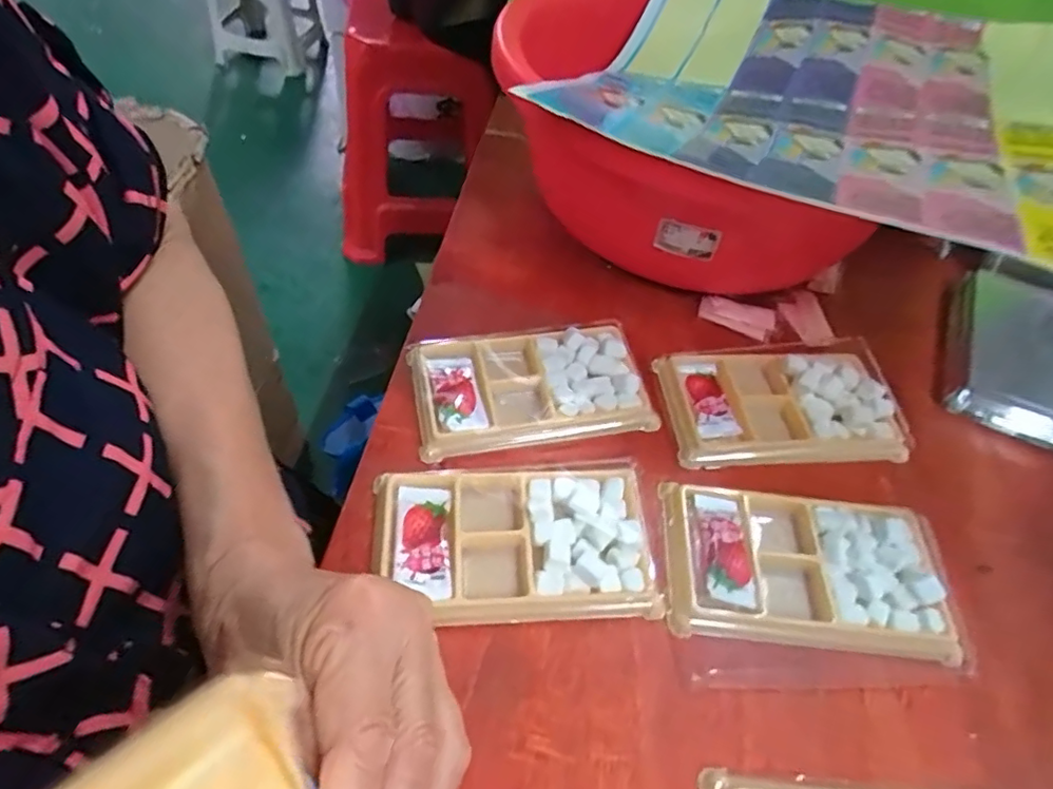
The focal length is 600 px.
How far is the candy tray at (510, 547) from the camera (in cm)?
29.2
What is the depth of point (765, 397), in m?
0.34
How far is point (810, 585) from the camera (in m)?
0.28
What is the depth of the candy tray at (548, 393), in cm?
35.0
